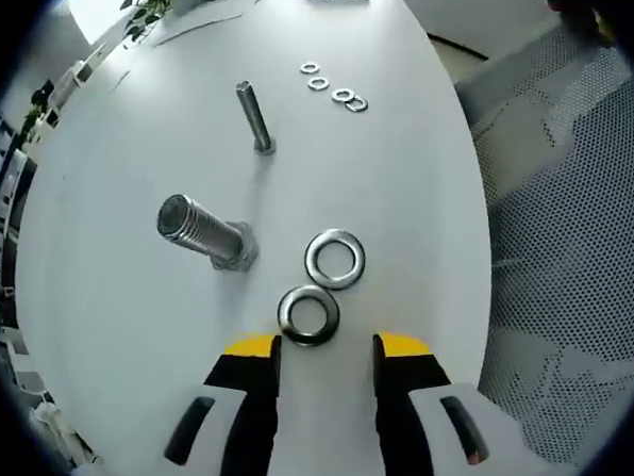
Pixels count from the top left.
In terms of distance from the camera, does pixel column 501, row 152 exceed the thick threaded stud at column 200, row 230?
Yes

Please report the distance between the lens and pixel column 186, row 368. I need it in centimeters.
Close to 12.2 centimeters.

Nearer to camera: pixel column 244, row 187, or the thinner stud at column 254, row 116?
The nearer one is the thinner stud at column 254, row 116.

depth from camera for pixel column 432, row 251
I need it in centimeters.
It's roughly 13.4 centimeters from the lens.

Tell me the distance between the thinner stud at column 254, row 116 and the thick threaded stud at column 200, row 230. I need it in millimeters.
I'd say 78 millimeters.

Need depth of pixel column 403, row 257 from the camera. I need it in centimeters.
It's 13.4 centimeters away.

